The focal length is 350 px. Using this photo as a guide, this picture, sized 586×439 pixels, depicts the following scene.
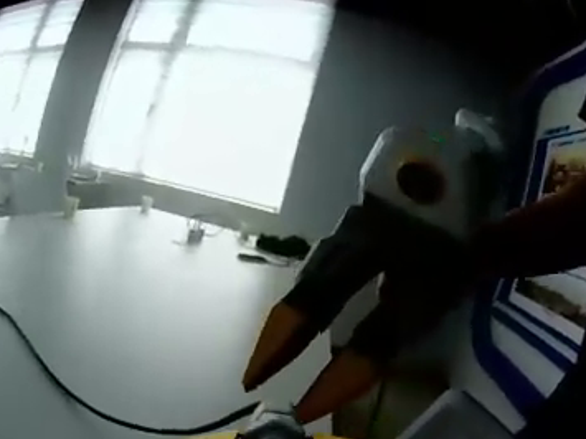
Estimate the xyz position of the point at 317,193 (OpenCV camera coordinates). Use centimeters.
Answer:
(17.0, -17.8, 239.9)

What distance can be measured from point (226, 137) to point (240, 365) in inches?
89.07

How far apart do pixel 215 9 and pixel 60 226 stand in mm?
2400

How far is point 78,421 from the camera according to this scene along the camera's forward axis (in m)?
0.280

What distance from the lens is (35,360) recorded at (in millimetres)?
349

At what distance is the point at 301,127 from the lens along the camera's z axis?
2.414 meters

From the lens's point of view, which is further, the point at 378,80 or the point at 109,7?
the point at 109,7

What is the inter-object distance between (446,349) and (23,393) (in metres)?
2.602

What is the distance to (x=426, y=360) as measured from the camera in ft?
7.739

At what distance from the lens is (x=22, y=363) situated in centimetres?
32.9

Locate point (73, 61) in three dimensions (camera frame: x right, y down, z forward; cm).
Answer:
(-216.3, -172.3, 280.3)

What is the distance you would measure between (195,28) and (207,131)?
0.984 meters

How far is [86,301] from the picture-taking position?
581 mm

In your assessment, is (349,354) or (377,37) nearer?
(349,354)

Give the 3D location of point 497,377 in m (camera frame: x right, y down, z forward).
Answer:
(1.190, 0.838, 1.595)

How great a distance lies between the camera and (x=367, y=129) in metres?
2.327

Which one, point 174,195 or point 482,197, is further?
point 174,195

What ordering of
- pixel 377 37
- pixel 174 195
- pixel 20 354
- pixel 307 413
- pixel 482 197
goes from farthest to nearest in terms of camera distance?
1. pixel 174 195
2. pixel 377 37
3. pixel 20 354
4. pixel 482 197
5. pixel 307 413

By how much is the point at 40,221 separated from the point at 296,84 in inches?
78.04

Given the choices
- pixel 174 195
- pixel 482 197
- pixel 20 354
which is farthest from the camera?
pixel 174 195

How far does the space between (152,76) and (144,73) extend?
4.21 inches

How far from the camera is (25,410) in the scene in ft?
0.845

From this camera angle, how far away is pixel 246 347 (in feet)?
1.982
